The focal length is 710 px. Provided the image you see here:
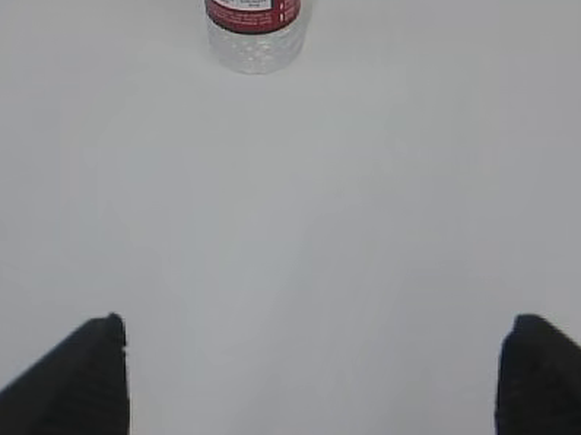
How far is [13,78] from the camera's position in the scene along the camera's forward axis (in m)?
0.478

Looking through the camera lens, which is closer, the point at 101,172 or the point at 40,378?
the point at 40,378

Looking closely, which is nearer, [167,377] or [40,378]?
[40,378]

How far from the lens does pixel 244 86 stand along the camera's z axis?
1.564ft

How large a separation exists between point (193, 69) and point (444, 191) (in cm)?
19.1

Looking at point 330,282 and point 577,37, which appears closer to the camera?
point 330,282

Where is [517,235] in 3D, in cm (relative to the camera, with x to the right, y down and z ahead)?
(12.9, 1.0, 40.4)

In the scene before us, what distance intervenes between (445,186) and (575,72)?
0.145 meters

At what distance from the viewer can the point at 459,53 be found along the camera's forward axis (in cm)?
49.7

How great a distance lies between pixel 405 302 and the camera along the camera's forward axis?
1.240ft

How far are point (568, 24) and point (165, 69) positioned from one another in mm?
292

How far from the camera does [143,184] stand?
42.5 centimetres

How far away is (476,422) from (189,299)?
15.6 cm

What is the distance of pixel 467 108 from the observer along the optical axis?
1.525 ft

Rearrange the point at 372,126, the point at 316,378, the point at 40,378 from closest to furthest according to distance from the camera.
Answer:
1. the point at 40,378
2. the point at 316,378
3. the point at 372,126

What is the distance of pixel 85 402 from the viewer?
0.327 ft

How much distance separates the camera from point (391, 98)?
1.542ft

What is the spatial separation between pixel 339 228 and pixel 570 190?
0.142 meters

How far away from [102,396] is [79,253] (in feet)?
0.996

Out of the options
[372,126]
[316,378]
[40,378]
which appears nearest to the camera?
[40,378]

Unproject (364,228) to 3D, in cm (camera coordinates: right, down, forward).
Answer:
(4.2, 0.6, 40.7)

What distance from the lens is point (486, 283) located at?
38.5 cm

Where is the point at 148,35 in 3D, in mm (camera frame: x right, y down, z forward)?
(-100, -129, 507)
